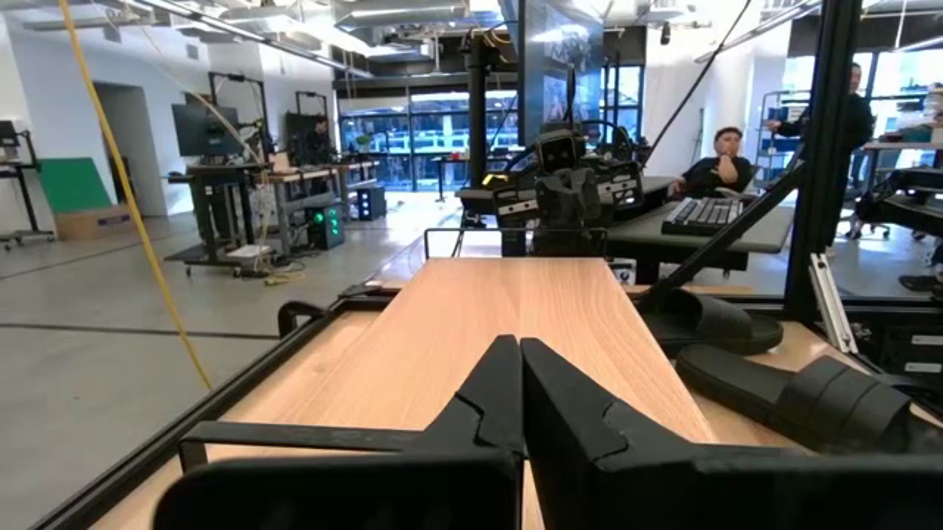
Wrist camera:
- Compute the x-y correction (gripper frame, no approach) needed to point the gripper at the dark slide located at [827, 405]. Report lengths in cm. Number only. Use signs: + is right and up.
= 29.8, -19.8
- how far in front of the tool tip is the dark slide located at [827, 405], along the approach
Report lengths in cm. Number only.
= 25.4
